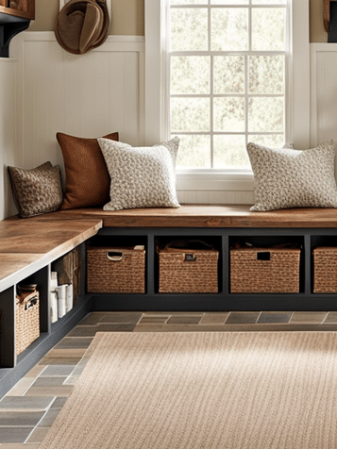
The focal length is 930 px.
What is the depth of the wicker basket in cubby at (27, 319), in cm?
452.0
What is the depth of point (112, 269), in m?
5.797
